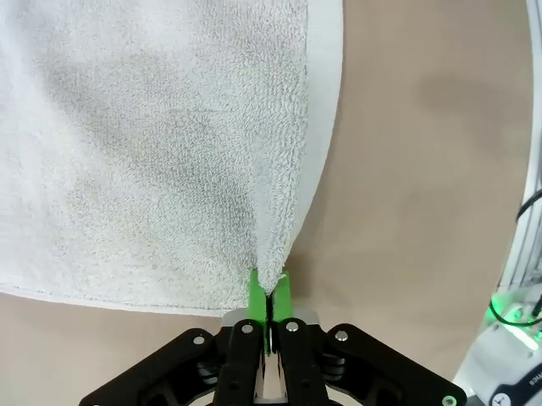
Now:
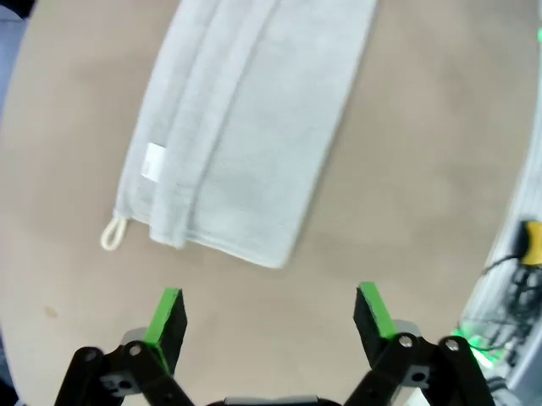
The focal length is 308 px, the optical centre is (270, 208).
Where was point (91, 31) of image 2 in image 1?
out of view
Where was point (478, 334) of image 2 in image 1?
[518, 302]
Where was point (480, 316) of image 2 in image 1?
[516, 279]
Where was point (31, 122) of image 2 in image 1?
out of view
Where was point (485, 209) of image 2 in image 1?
[487, 135]
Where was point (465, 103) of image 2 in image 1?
out of view
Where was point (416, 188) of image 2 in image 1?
[314, 128]
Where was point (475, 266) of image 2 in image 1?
[489, 242]
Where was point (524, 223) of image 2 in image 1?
out of view
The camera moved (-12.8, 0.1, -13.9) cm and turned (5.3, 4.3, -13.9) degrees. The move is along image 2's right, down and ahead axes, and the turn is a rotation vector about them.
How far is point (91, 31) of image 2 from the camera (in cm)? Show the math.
In image 1: out of view, so can't triangulate
Estimated depth ≈ 22.5 cm
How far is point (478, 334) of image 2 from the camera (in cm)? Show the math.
In image 1: (518, 302)
Lens distortion: too large to triangulate
Estimated depth ≈ 49.1 cm
